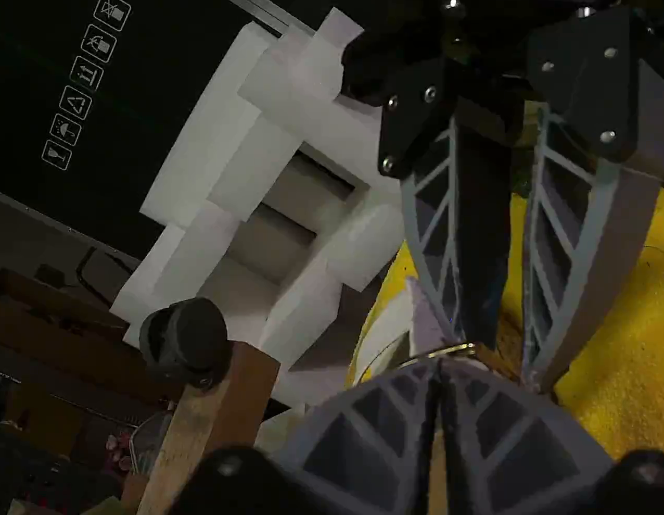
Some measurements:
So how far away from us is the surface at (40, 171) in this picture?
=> The surface at (40, 171) sits about 1369 mm away.
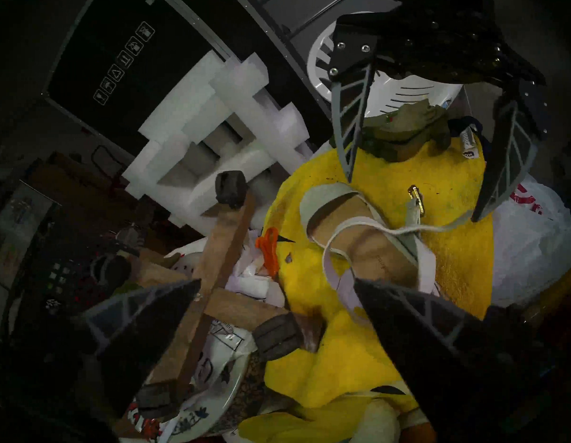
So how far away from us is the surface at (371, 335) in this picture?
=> The surface at (371, 335) sits about 231 mm away.
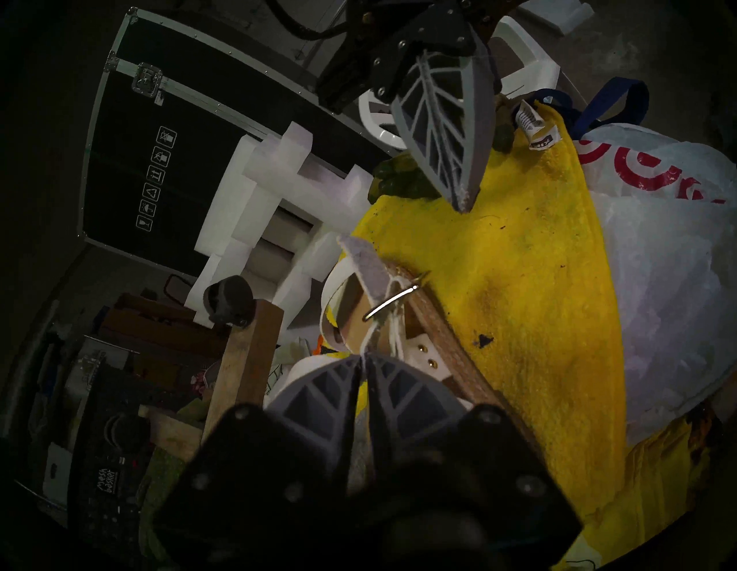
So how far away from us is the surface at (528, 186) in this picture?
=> The surface at (528, 186) sits about 190 mm away.
